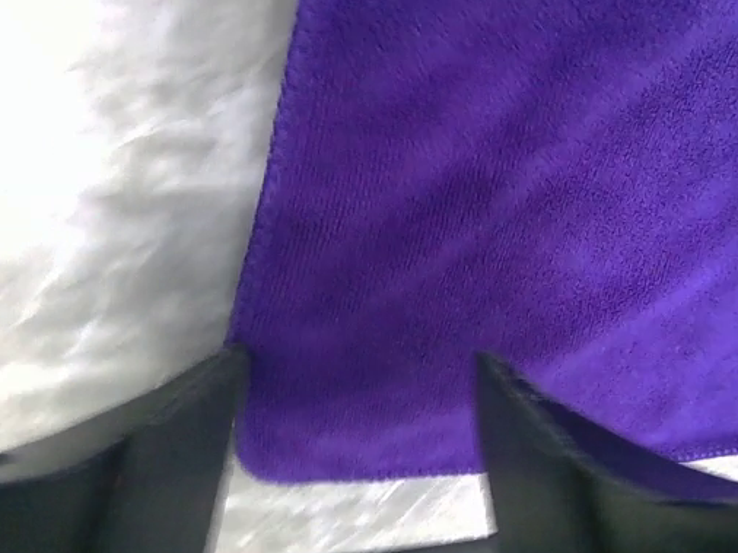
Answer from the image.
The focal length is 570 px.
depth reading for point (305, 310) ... 14.8 cm
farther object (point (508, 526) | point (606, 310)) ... Point (606, 310)
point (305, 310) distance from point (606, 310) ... 9.4 cm
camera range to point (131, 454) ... 8.5 cm
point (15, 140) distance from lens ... 11.4 cm
